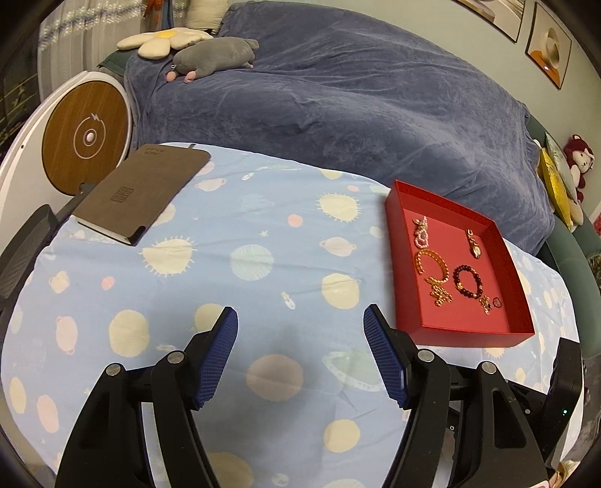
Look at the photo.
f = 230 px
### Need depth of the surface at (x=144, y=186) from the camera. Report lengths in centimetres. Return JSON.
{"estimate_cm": 27.4}

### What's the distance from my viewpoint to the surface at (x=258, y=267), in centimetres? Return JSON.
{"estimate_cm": 24.9}

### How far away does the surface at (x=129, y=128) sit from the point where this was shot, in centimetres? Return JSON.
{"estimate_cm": 69.3}

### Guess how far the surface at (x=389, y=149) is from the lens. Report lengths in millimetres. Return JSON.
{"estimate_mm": 715}

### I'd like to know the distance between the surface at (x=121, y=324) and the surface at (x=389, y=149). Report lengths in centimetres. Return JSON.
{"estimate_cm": 84.7}

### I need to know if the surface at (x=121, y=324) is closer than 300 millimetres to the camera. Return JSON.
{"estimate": true}

